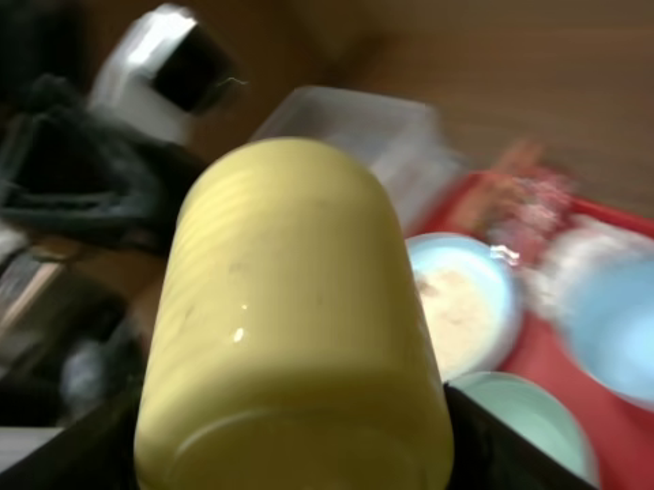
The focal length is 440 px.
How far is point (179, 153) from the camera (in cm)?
25.1
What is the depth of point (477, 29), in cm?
72.0
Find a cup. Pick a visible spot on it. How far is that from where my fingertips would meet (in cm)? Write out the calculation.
Where the fingertips would meet: at (289, 405), depth ≈ 9.5 cm
Cup: at (294, 327), depth ≈ 7.7 cm
Ahead = object depth − fingertip depth = 7.7 − 9.5 = -1.8 cm
Right of the fingertips ≈ 0.1 cm
Down from the fingertips ≈ -2.0 cm
Straight-line distance = √(ahead² + right² + down²) = √((-1.8)² + 0.1² + (-2.0)²) = 2.7 cm
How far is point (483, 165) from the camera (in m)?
0.56
